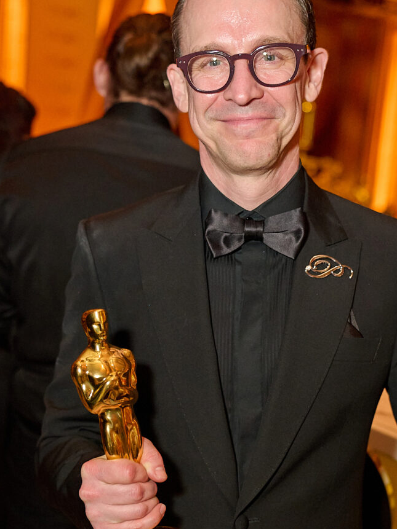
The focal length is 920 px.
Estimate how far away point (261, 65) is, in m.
1.047
